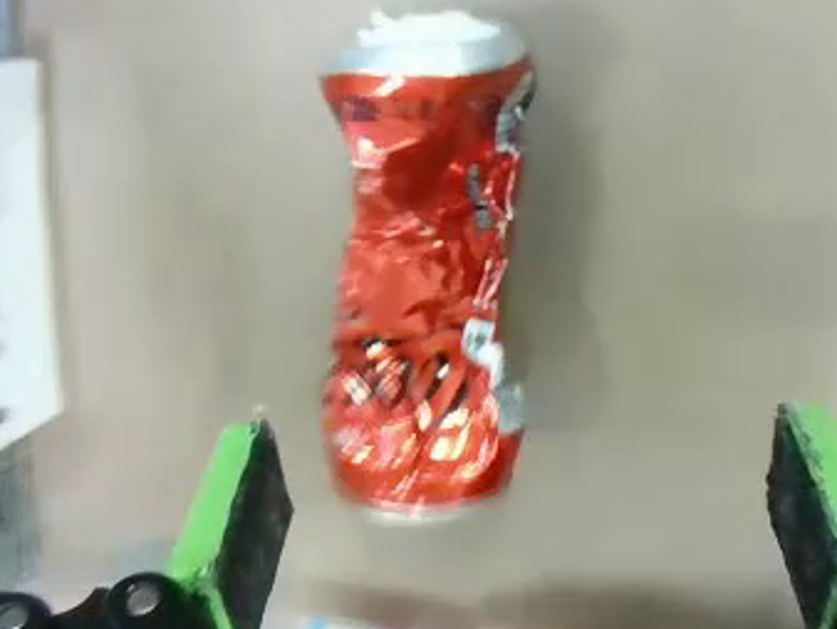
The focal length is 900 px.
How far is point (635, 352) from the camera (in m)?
0.265
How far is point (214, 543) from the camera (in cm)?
11.8
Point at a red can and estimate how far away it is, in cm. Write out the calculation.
Location: (422, 333)
Opposite edges: (428, 13), (428, 513)
Apparent size = 513 - 13 = 500 px
True size: about 12.3 cm
Depth = focal length * true size / apparent size = 900 * 12.3 / 500 = 22.1 cm
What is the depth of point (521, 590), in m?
0.285
